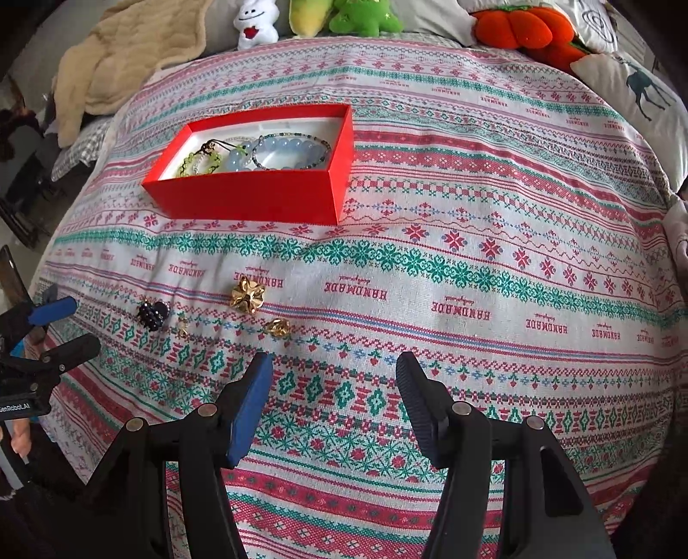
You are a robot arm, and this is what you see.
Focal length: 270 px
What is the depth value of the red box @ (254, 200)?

7.4 in

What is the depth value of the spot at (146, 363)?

6.4 in

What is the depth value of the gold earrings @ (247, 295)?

7.0 in

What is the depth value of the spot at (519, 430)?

2.5 in

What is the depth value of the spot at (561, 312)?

5.7 in

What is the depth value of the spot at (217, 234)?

7.9 in

